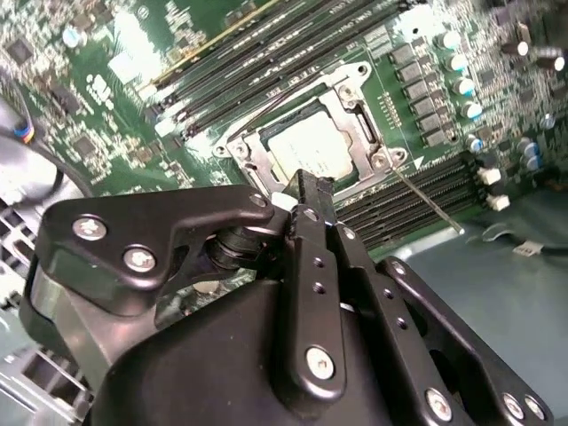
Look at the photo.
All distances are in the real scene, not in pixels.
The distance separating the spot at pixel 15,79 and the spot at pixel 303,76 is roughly 6.5 inches.
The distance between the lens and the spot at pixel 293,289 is 3.1 inches.
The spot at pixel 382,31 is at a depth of 7.2 inches.
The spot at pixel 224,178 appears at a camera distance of 8.9 inches.
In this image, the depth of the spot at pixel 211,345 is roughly 2.5 inches.
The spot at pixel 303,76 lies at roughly 7.7 inches from the camera.
